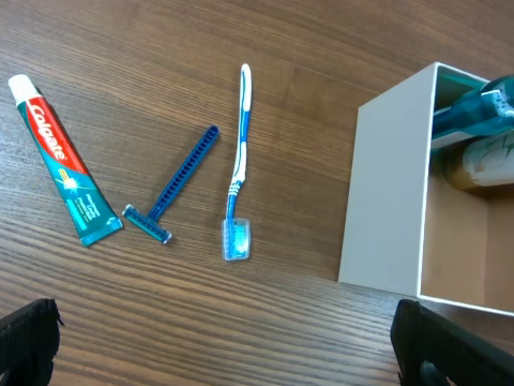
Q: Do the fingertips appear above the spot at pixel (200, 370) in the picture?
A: Yes.
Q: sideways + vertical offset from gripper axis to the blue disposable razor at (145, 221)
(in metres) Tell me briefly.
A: Move 0.068 m left and 0.076 m down.
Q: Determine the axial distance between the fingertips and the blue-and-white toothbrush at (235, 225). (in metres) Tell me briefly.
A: 0.197 m forward.
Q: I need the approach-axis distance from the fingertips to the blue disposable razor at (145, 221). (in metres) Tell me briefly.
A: Close to 0.180 m.
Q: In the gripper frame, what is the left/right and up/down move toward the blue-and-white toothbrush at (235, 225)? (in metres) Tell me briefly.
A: The gripper should go 0.007 m right and 0.091 m down.
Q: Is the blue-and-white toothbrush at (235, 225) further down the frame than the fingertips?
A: No.
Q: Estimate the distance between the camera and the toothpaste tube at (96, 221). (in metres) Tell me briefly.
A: 0.282 m from the camera.
